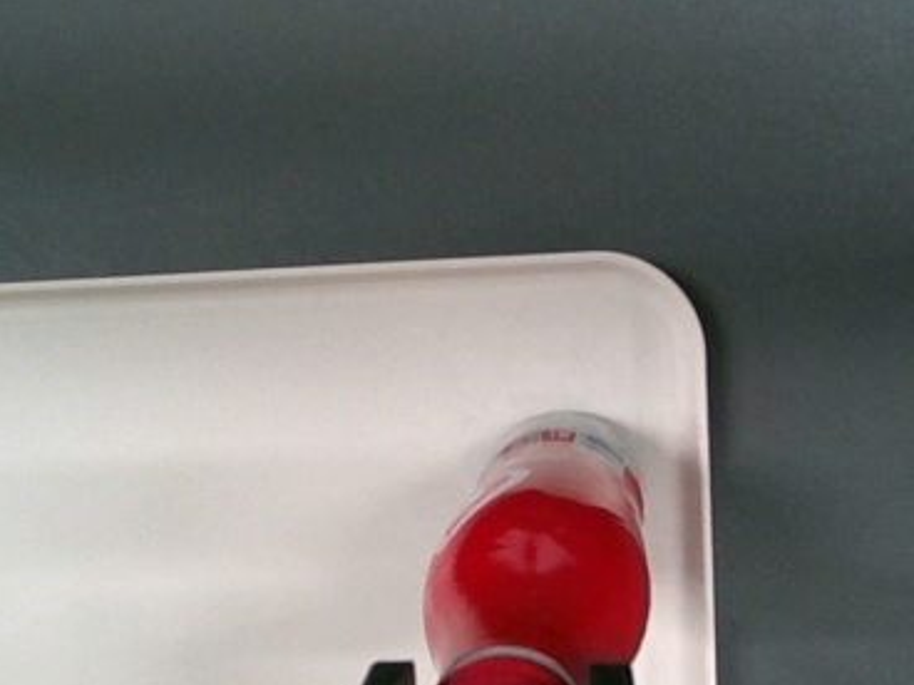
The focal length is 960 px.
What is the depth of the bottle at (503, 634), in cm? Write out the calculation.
Actual size ≈ 4.3 cm
Opposite edges: (425, 629), (638, 644)
Apparent size = √((638 - 425)² + (644 - 629)²) = 214 px
Distance = focal length · actual size / apparent size = 960 · 4.3 / 214 = 19.3 cm
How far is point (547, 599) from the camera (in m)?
0.183
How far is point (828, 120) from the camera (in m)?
0.314
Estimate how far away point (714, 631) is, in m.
0.328
